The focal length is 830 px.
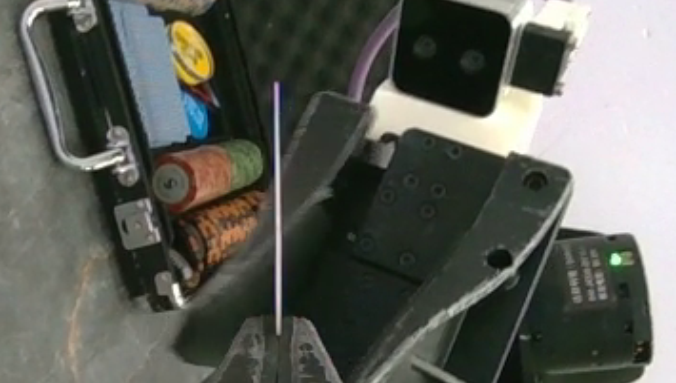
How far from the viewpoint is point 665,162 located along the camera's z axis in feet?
2.385

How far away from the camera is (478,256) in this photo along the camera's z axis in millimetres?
244

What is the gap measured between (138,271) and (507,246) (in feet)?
1.038

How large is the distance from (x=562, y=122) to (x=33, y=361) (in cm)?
50.1

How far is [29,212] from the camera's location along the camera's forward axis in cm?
44.2

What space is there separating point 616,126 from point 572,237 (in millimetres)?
410

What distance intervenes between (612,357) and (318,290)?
14.0 cm

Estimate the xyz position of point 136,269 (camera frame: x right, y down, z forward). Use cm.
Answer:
(-12.8, 4.9, 51.2)

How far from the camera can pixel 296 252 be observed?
0.262 m

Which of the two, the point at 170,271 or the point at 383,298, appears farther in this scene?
the point at 170,271

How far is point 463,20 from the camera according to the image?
293mm

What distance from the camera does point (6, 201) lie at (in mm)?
426

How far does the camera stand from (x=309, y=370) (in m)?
0.113

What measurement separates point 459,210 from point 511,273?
3.8 centimetres

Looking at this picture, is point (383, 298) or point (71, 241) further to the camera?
point (71, 241)

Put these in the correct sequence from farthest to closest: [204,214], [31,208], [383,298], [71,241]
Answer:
[204,214]
[71,241]
[31,208]
[383,298]

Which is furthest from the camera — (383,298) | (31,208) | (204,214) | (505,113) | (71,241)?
(204,214)

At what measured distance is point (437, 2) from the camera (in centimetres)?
29.3

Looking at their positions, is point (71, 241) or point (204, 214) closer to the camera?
point (71, 241)

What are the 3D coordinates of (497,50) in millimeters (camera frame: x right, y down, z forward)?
(55, -48, 292)

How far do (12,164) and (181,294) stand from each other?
133 millimetres

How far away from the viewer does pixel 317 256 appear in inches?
10.90

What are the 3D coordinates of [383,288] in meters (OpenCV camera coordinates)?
(0.015, 0.032, 0.272)
